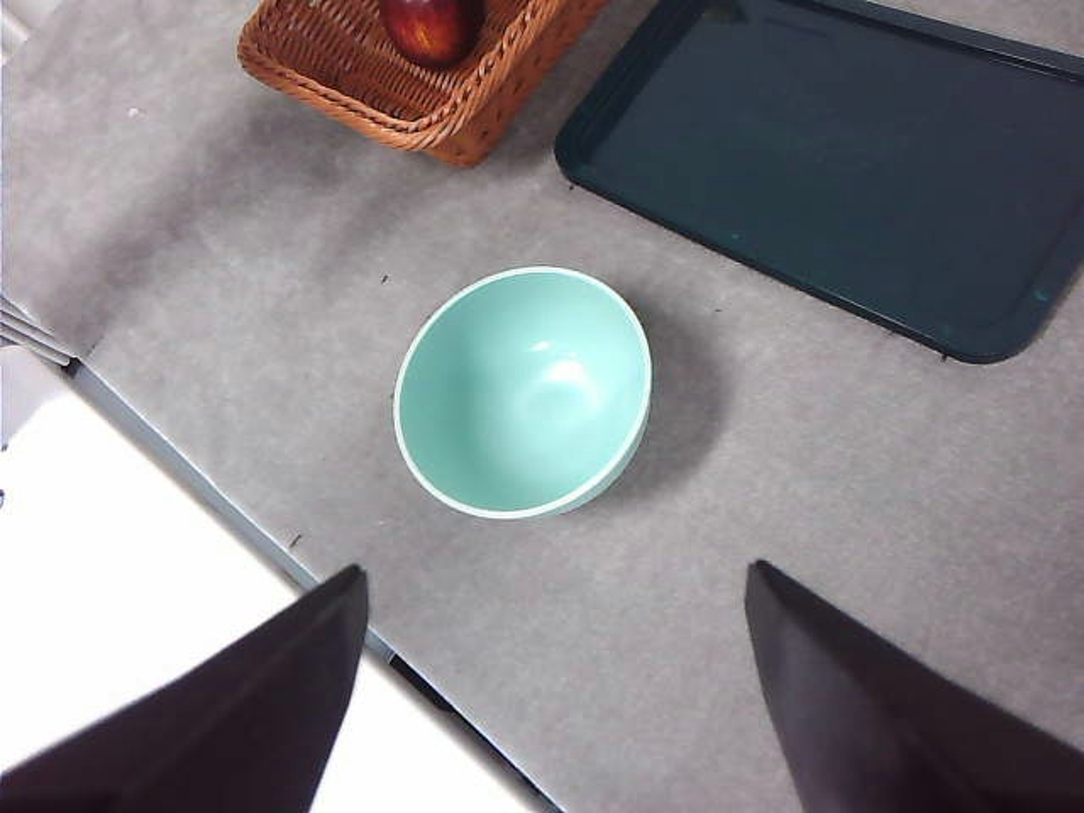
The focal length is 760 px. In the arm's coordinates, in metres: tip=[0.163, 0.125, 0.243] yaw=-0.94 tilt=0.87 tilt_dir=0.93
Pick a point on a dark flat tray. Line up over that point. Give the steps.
Dark flat tray: at (846, 154)
Going straight down, the gripper lands at: (734, 703)
Offset right in the image ~ 0.081 m
Offset up in the image ~ 0.257 m
Image right, in the arm's axes = (cos(yaw), sin(yaw)) = (cos(-0.94), sin(-0.94)) = (0.590, -0.808)
Image up, in the arm's axes = (-sin(yaw), cos(yaw)) = (0.808, 0.590)
Move = offset right * image right + offset up * image up = 0.081 * (0.590, -0.808) + 0.257 * (0.808, 0.590) = (0.255, 0.086) m
Goal = tip + move = (0.163, 0.125) + (0.255, 0.086) = (0.418, 0.211) m
Distance to move = sqrt(0.255**2 + 0.086**2) = 0.269 m
Already lined up (within 0.02 m)? 0.269 >= 0.02, so no
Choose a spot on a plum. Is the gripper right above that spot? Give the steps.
Plum: at (429, 27)
Going straight down, the gripper lands at: (734, 703)
Offset right in the image ~ -0.140 m
Offset up in the image ~ 0.381 m
Image right, in the arm's axes = (cos(yaw), sin(yaw)) = (cos(-0.94), sin(-0.94)) = (0.590, -0.808)
Image up, in the arm's axes = (-sin(yaw), cos(yaw)) = (0.808, 0.590)
Move = offset right * image right + offset up * image up = -0.140 * (0.590, -0.808) + 0.381 * (0.808, 0.590) = (0.225, 0.338) m
Goal = tip + move = (0.163, 0.125) + (0.225, 0.338) = (0.388, 0.463) m
Distance to move = sqrt(0.225**2 + 0.338**2) = 0.406 m
Lined up (within 0.02 m)? 0.406 >= 0.02, so no
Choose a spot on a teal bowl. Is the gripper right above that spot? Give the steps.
Teal bowl: at (524, 390)
Going straight down, the gripper lands at: (734, 703)
Offset right in the image ~ -0.089 m
Offset up in the image ~ 0.148 m
Image right, in the arm's axes = (cos(yaw), sin(yaw)) = (cos(-0.94), sin(-0.94)) = (0.590, -0.808)
Image up, in the arm's axes = (-sin(yaw), cos(yaw)) = (0.808, 0.590)
Move = offset right * image right + offset up * image up = -0.089 * (0.590, -0.808) + 0.148 * (0.808, 0.590) = (0.067, 0.159) m
Goal = tip + move = (0.163, 0.125) + (0.067, 0.159) = (0.230, 0.284) m
Distance to move = sqrt(0.067**2 + 0.159**2) = 0.173 m
Lined up (within 0.02 m)? 0.173 >= 0.02, so no
